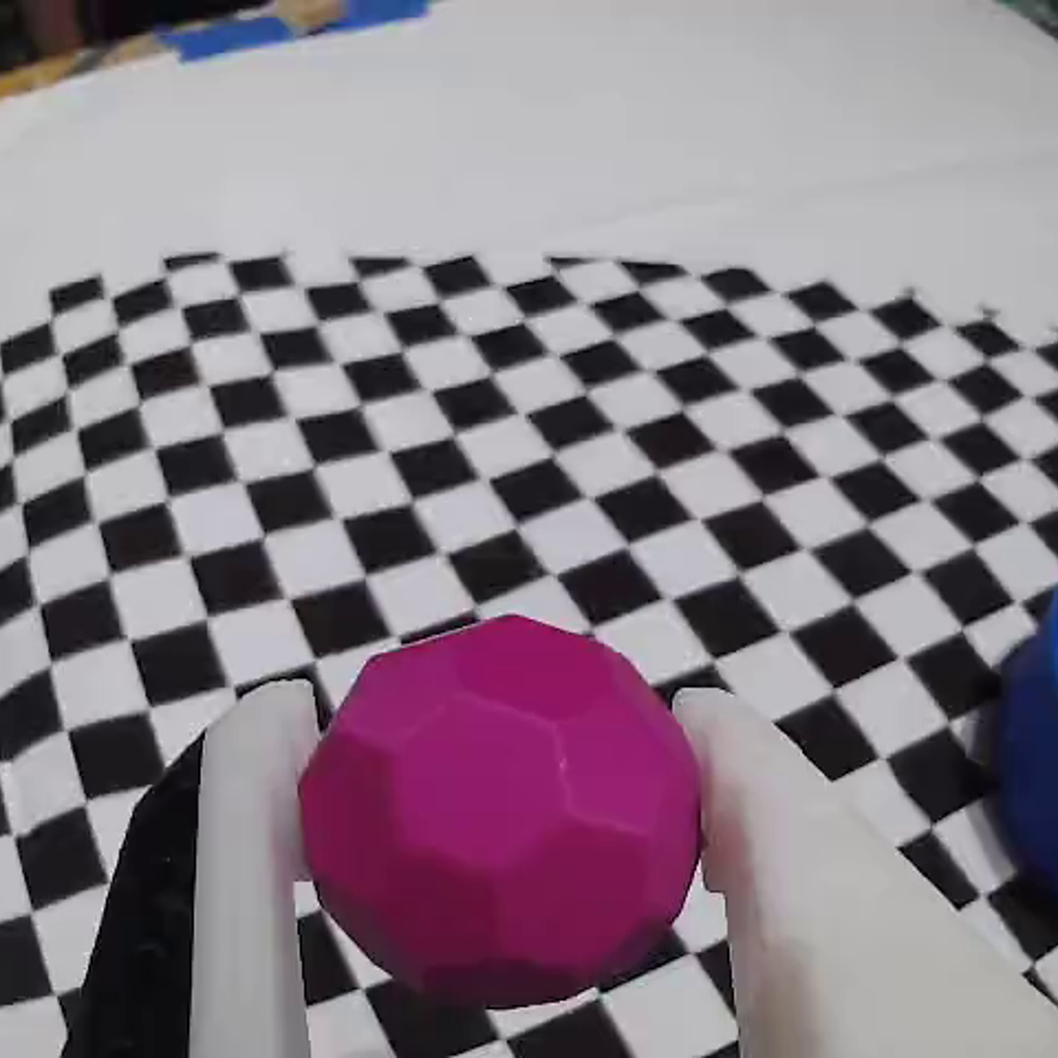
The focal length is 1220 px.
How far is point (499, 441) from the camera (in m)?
0.322
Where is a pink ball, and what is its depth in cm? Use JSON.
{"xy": [499, 787], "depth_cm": 9.8}
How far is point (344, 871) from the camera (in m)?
0.101
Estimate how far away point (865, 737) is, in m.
0.255
